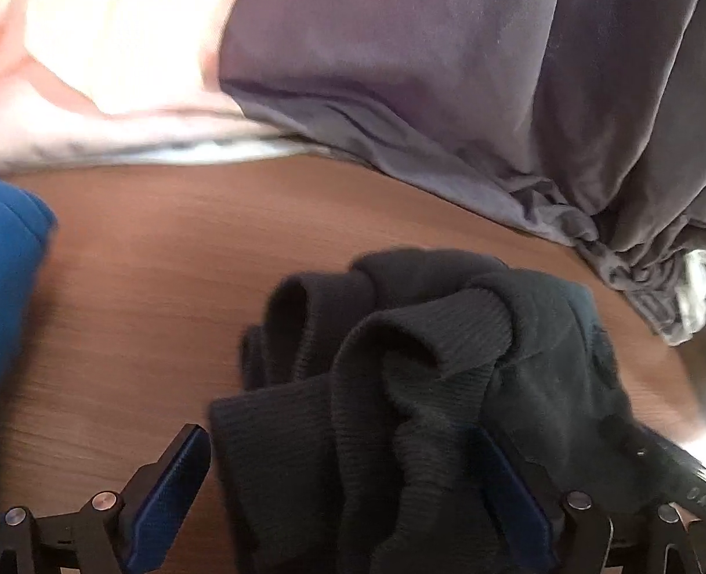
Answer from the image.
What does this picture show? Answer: It shows a gripper at a folded, dark piece of clothing on a wooden surface, with more fabric lying behind it.
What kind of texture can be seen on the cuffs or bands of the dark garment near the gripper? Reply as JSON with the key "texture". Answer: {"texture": "ribbed"}
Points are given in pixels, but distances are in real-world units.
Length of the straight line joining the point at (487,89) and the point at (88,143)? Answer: 34.1 centimetres
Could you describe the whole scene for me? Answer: A bundled dark grey or black garment sits on a brown wood-grain surface, with the two fingers of a gripper reaching in from the bottom. Grey-purple cloth and some pale fabric lie along the top, and part of something blue shows at the left edge.
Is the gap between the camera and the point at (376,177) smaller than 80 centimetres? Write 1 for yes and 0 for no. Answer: 1
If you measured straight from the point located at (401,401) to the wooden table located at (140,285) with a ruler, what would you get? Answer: 16.3 centimetres
